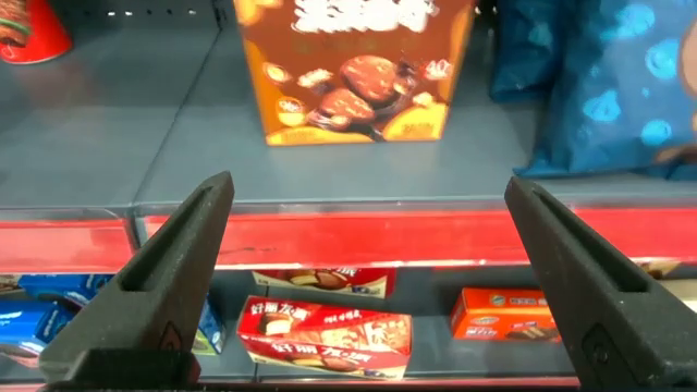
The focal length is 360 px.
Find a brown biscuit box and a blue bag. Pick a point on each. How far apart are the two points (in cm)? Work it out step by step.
Brown biscuit box: at (354, 60), depth ≈ 21.6 cm
Blue bag: at (623, 105), depth ≈ 20.2 cm
Offset across the image ≈ 15.7 cm
Depth offset = 21.6 - 20.2 = 1.4 cm
Straight-line distance = √(offset across the image² + depth offset²) = √(15.7² + 1.4²) = 15.8 cm
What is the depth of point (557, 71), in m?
0.285
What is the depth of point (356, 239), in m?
0.238
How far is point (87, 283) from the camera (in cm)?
54.2
